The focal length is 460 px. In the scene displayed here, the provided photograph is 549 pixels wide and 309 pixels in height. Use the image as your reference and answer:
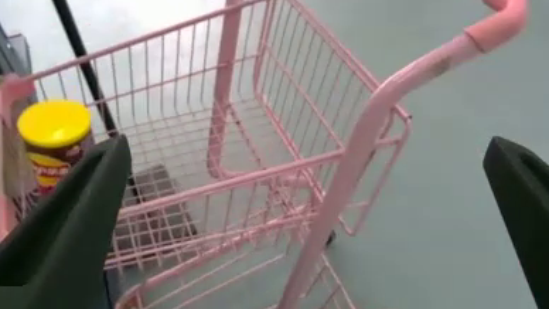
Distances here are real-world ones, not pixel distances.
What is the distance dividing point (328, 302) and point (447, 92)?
102.0 cm

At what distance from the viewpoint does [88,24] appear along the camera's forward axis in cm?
221.2

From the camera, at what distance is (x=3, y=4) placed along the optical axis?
2234mm

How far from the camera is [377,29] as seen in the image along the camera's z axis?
229.7 cm

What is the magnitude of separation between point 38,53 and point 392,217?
5.274 feet

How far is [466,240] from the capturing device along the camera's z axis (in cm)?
134.7

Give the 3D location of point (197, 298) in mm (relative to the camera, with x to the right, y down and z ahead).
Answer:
(-198, 370, 1182)

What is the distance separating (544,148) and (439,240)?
606mm

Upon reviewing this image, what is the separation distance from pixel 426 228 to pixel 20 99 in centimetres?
111.1

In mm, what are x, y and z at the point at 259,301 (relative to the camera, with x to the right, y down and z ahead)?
(-38, 378, 1186)

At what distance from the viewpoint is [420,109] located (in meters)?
1.739

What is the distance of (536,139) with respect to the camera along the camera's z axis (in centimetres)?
166.2

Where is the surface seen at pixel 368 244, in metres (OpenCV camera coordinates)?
(0.270, 0.260, 1.335)

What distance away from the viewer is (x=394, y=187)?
147.0 centimetres

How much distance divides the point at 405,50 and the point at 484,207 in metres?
0.994

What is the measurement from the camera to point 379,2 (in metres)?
2.459

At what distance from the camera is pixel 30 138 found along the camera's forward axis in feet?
1.506

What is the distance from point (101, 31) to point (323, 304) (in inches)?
65.44
